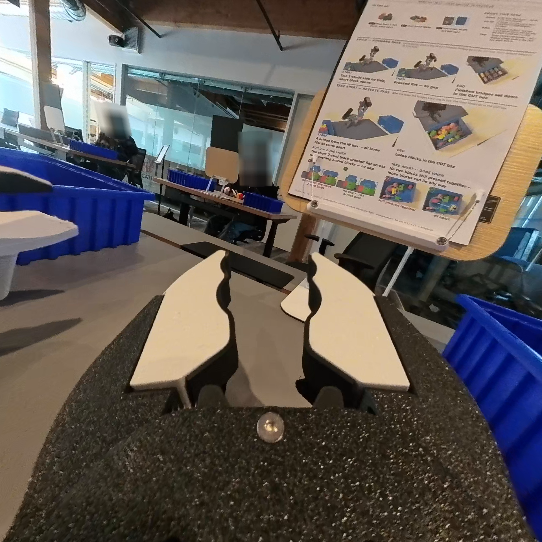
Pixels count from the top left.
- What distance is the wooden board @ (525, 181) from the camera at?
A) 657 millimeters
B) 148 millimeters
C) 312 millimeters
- C) 312 millimeters
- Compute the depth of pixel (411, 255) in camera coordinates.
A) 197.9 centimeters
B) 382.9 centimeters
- B) 382.9 centimeters
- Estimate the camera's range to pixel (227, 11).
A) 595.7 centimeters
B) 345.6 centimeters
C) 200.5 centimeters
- B) 345.6 centimeters
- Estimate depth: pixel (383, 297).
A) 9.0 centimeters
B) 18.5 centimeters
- A) 9.0 centimeters
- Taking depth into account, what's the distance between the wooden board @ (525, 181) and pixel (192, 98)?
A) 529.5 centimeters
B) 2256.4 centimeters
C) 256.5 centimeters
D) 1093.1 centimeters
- A) 529.5 centimeters
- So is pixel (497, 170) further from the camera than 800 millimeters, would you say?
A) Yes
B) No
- B) No
